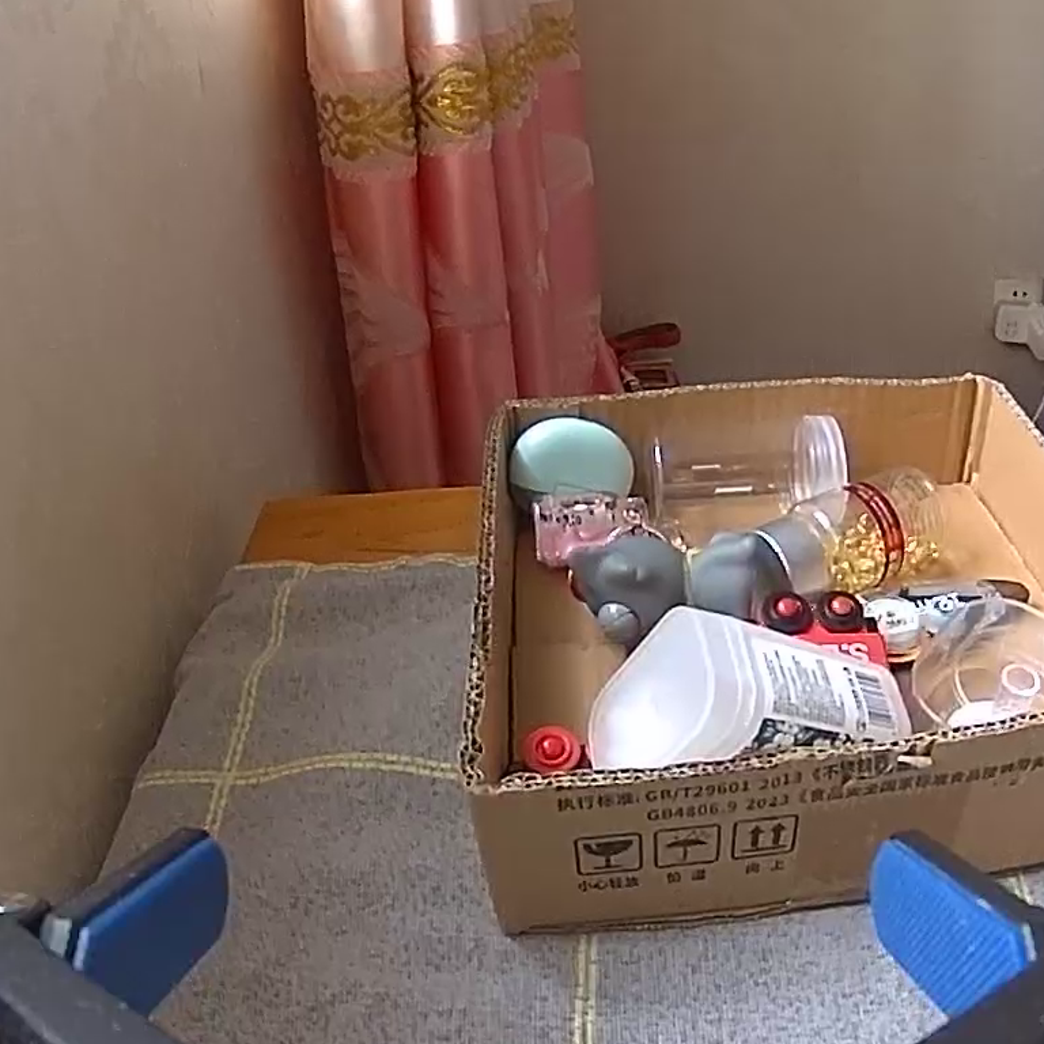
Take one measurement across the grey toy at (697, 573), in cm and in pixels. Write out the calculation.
True size ≈ 7.9 cm
Edge pixels: (583, 601), (776, 554)
Size in pixels = √((776 − 583)² + (601 − 554)²) = 199 px
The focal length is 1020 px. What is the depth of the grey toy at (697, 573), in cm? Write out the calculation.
Depth = focal length × true size / size in pixels = 1020 × 7.9 / 199 = 40.5 cm
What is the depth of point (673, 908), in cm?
32.3
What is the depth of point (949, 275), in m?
1.360
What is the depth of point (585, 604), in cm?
40.3
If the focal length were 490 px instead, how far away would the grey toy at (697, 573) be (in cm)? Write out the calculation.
Depth = focal length × true size / size in pixels = 490 × 7.9 / 199 = 19.5 cm
